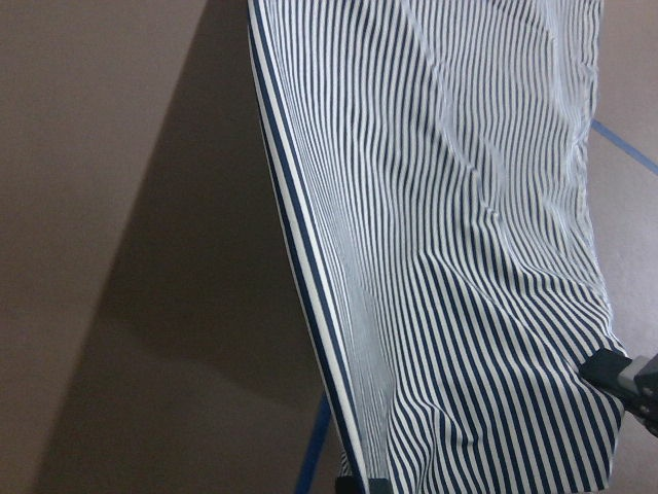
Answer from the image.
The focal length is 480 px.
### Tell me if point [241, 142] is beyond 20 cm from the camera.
yes

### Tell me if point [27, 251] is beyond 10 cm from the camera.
yes

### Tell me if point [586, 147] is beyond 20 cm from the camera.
yes

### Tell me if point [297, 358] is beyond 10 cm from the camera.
yes

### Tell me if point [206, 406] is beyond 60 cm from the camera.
no

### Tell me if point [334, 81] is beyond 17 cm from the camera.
yes

